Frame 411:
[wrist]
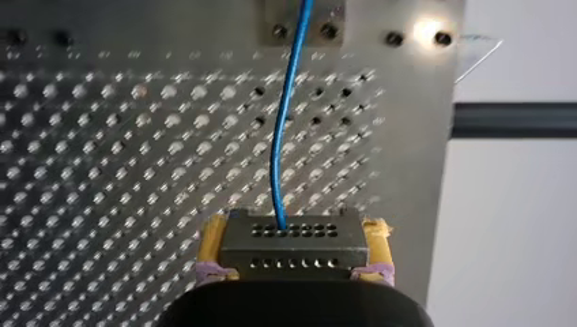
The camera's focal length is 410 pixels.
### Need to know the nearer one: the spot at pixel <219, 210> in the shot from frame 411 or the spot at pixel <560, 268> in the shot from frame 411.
the spot at pixel <219, 210> in the shot from frame 411

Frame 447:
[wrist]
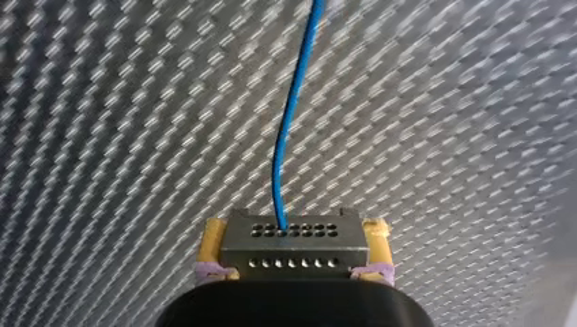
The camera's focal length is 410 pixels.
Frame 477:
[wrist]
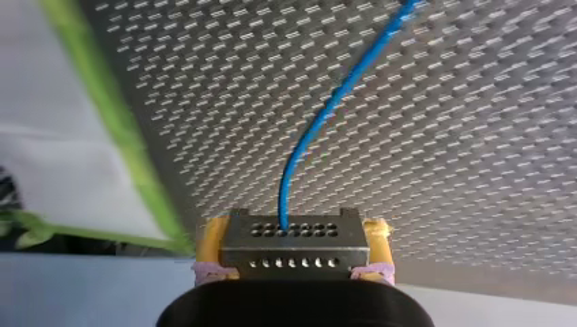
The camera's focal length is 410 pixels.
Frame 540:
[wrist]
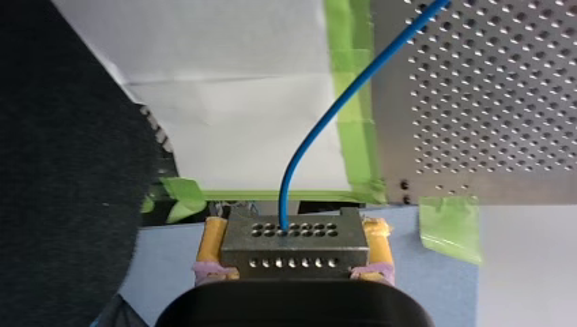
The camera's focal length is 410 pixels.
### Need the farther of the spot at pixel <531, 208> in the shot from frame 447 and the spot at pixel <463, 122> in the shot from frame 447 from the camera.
the spot at pixel <531, 208> in the shot from frame 447

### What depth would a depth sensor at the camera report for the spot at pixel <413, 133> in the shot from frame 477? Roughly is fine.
374 mm

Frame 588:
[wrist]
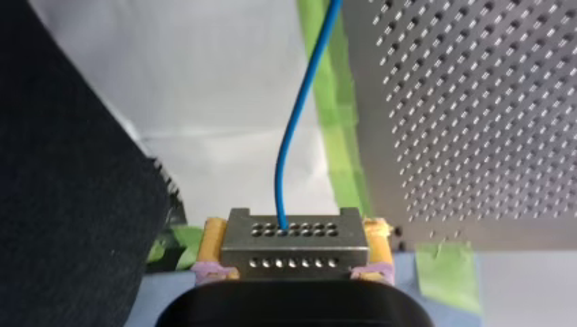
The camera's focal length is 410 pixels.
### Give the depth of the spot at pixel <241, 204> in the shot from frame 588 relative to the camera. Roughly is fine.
604 mm

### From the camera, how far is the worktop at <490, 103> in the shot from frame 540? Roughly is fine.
420 mm

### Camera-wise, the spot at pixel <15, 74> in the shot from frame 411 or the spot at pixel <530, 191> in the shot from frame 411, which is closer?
the spot at pixel <15, 74> in the shot from frame 411

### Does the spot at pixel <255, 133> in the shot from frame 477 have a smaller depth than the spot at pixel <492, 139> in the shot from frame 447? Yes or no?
no

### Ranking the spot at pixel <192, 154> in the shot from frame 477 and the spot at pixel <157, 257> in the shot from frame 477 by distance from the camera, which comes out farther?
the spot at pixel <157, 257> in the shot from frame 477

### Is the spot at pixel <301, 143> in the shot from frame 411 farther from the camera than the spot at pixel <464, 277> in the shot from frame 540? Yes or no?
no

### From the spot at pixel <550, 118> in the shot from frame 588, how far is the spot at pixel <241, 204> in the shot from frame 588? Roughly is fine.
396 mm

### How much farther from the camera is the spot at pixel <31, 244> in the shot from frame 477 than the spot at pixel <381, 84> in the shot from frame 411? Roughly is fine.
449 mm

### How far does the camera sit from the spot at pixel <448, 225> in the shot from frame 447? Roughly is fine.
358 mm

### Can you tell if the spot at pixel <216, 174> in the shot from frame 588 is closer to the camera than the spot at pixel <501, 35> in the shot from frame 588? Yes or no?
no

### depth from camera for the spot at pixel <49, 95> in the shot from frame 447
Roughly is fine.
277 mm

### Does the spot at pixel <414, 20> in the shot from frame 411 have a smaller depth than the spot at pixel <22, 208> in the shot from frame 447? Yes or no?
yes

